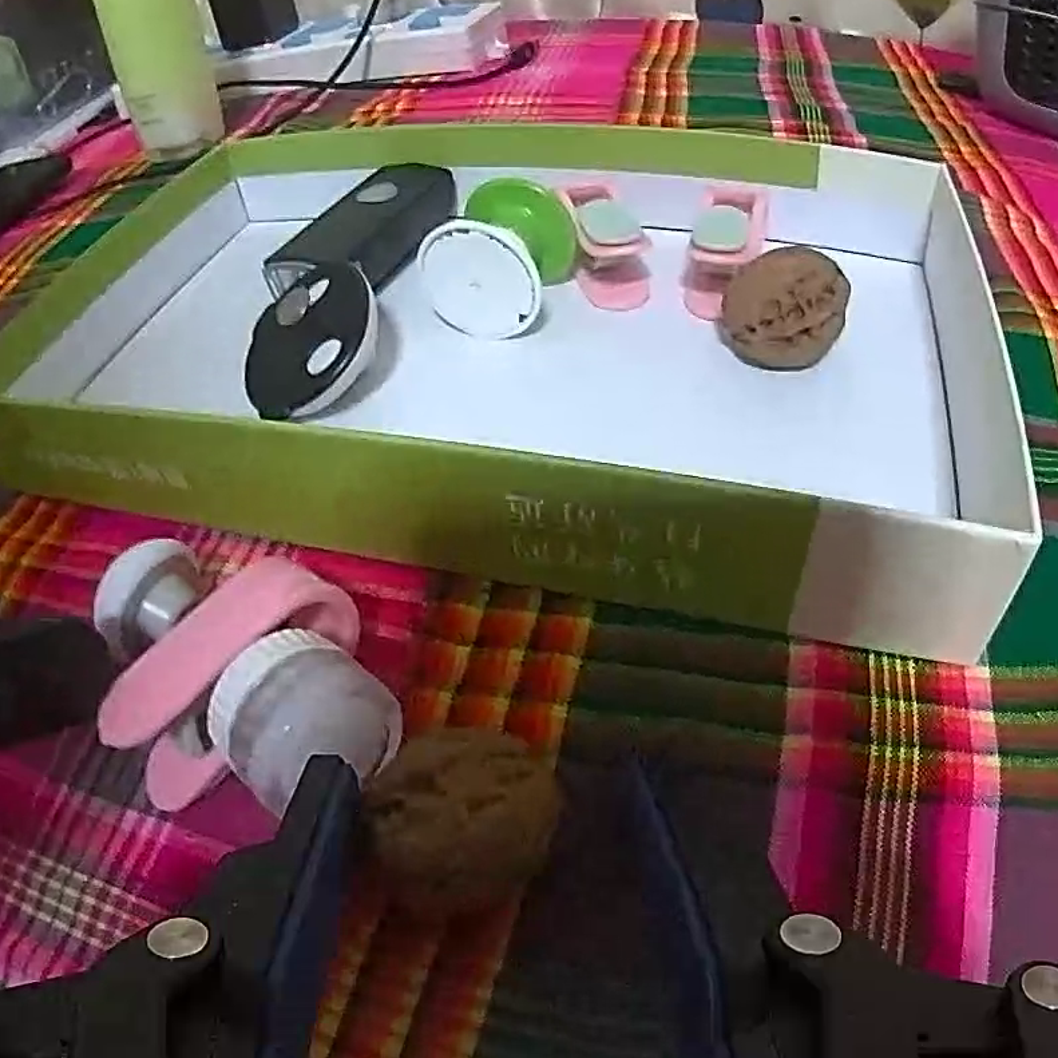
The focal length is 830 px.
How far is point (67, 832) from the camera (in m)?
0.14
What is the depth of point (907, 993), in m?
0.07
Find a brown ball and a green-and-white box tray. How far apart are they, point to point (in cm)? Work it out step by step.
Brown ball: pixel (463, 812), depth ≈ 10.5 cm
Green-and-white box tray: pixel (500, 480), depth ≈ 13.4 cm
Offset in the image plane ≈ 4.7 cm
Depth offset = 13.4 - 10.5 = 2.9 cm
Distance = √(offset in the image plane² + depth offset²) = √(4.7² + 2.9²) = 5.5 cm
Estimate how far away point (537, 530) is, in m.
0.14
